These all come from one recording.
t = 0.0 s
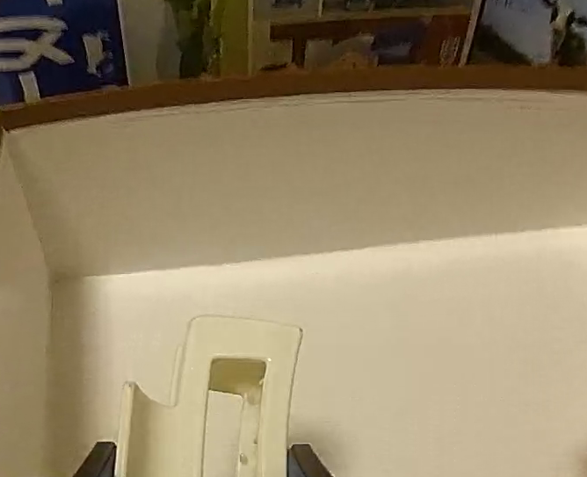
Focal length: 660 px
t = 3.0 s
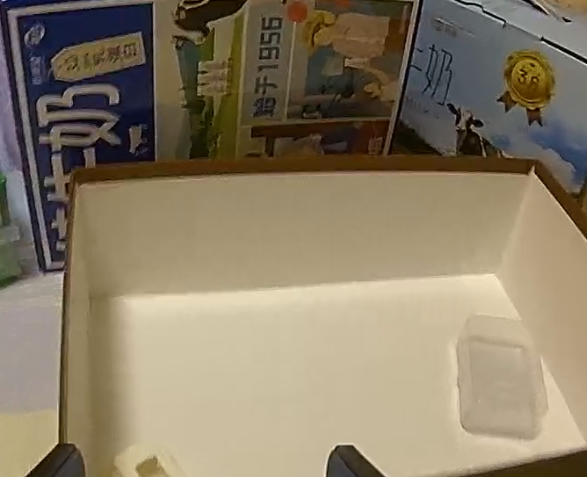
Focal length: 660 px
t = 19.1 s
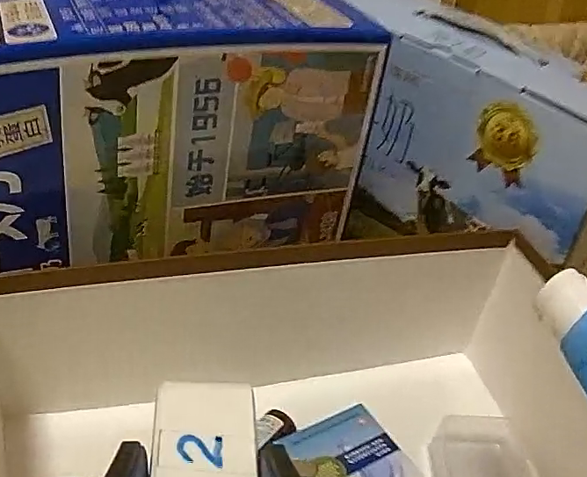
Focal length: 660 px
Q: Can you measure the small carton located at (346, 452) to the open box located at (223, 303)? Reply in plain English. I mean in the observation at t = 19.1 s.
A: ~11.0 cm
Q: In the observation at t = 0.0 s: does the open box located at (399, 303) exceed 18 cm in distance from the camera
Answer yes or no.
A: yes
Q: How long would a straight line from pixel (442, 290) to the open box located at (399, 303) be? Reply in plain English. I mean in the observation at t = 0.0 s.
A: ~2.7 cm
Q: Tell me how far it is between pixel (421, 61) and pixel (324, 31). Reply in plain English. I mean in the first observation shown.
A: Around 6.1 cm.
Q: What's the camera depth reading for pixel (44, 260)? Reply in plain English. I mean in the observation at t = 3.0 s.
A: 48.0 cm from the camera.
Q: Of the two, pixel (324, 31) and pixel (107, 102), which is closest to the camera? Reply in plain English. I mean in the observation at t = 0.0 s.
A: Pixel (107, 102) sits closer.
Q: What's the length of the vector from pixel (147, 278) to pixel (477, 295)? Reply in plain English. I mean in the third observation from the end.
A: The distance is about 17.9 cm.
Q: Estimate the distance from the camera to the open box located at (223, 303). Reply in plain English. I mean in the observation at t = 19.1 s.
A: Looks like 37.1 cm.
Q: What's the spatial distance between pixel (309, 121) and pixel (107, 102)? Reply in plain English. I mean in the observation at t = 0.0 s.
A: They're about 8.8 cm apart.
